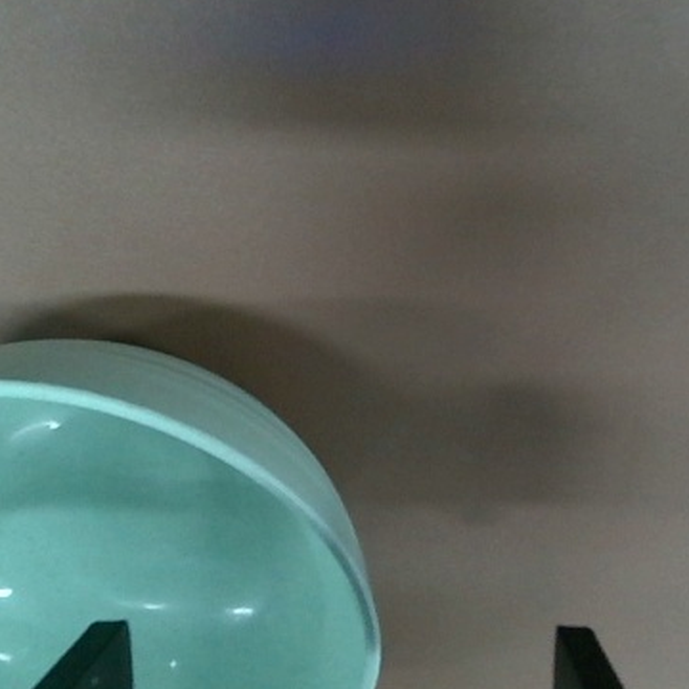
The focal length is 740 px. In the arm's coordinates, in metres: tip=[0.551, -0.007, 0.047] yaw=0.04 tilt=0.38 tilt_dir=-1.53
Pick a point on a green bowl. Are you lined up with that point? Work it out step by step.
Green bowl: pixel (25, 494)
Going straight down, the gripper lands at: (352, 610)
Offset right in the image ≈ -0.087 m
Offset up in the image ≈ 0.010 m
Image right, in the arm's axes = (cos(yaw), sin(yaw)) = (cos(0.04), sin(0.04)) = (0.999, 0.040)
Image up, in the arm's axes = (-sin(yaw), cos(yaw)) = (-0.040, 0.999)
Move = offset right · image right + offset up · image up = -0.087 · (0.999, 0.040) + 0.010 · (-0.040, 0.999) = (-0.087, 0.007) m
Goal = tip + move = (0.551, -0.007) + (-0.087, 0.007) = (0.464, 0.000) m
Distance to move = √((-0.087)² + 0.007²) = 0.087 m
Lined up (within 0.02 m)? 0.087 ≥ 0.02, so no
